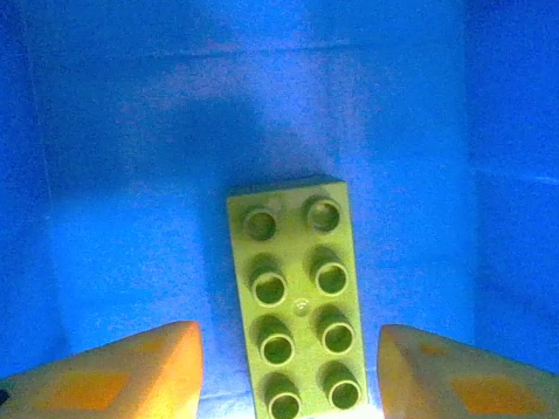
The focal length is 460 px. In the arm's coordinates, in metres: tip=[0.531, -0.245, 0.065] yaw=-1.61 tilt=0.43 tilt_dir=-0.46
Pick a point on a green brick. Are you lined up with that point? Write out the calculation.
Green brick: pixel (291, 233)
Where the gripper would land: (274, 311)
Error right in the picture ≈ 0.005 m
Error up in the picture ≈ 0.019 m
Picture right, in the arm's axes = (cos(yaw), sin(yaw)) = (cos(-1.61), sin(-1.61)) = (-0.039, -0.999)
Picture up, in the arm's axes = (-sin(yaw), cos(yaw)) = (0.999, -0.039)
Move = error right · picture right + error up · picture up = 0.005 · (-0.039, -0.999) + 0.019 · (0.999, -0.039) = (0.019, -0.006) m
New position = tip + move = (0.531, -0.245) + (0.019, -0.006) = (0.550, -0.251) m
Length of the move = √(0.019² + (-0.006)²) = 0.01992 m
Lined up (within 0.02 m)? 0.01992 < 0.02, so yes
